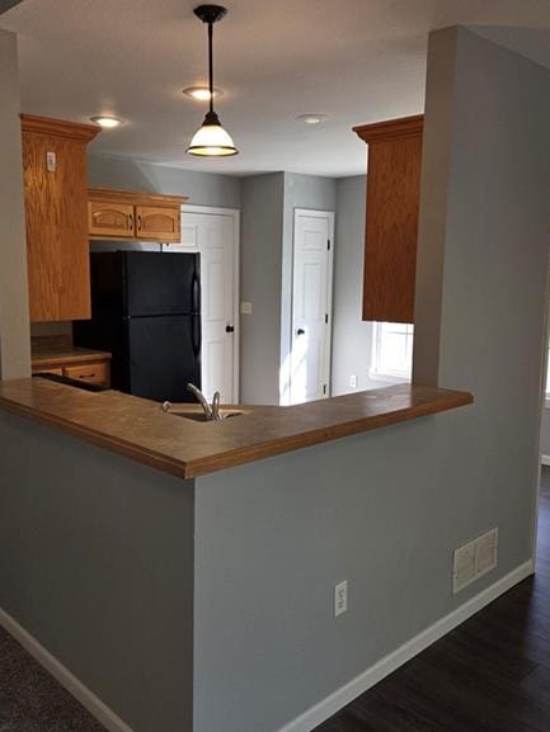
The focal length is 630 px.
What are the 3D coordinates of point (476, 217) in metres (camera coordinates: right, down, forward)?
(0.78, -0.58, 2.46)

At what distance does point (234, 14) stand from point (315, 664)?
212 cm

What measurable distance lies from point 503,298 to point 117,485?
179 cm

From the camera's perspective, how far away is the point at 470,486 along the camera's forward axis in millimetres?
2626

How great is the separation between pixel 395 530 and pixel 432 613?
50 centimetres

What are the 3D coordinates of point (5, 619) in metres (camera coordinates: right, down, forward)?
(-1.08, 1.02, 2.51)

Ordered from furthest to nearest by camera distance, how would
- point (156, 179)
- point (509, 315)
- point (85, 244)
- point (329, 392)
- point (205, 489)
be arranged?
point (329, 392), point (156, 179), point (85, 244), point (509, 315), point (205, 489)

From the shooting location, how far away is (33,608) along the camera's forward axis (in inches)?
91.3

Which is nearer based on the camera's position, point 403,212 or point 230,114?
point 403,212

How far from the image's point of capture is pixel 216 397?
2611 millimetres

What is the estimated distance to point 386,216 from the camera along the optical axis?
2.83 meters

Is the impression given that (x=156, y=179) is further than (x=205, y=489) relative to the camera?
Yes

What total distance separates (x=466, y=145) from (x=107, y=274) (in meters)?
2.76

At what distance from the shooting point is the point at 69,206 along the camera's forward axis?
10.3 ft

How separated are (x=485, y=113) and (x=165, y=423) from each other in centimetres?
172

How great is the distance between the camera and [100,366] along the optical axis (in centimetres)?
416

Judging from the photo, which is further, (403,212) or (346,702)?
(403,212)

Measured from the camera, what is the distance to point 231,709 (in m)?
1.77

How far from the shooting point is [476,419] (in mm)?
2620

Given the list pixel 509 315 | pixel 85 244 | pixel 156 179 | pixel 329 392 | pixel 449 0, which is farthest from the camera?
pixel 329 392

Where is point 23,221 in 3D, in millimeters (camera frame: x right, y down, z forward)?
(-962, -554, 2364)

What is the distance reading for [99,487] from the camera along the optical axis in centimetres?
188

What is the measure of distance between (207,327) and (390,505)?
3.98 metres
